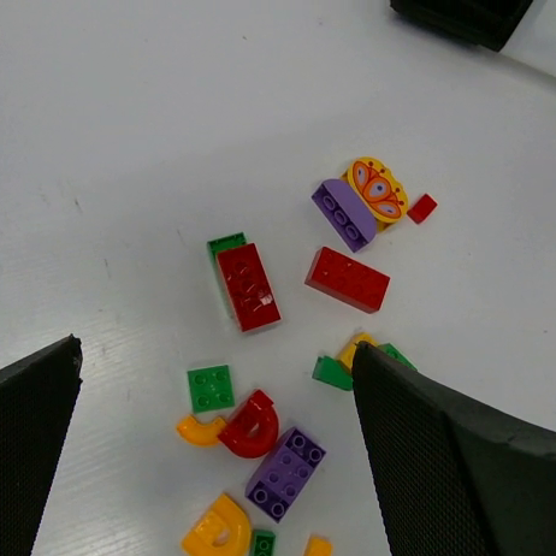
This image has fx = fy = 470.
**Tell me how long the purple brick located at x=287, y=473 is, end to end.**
0.064 m or so.

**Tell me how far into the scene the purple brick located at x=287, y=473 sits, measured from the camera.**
It's 0.350 m away.

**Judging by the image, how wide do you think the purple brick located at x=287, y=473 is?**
About 0.034 m.

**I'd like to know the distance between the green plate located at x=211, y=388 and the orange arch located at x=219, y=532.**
Looks like 0.106 m.

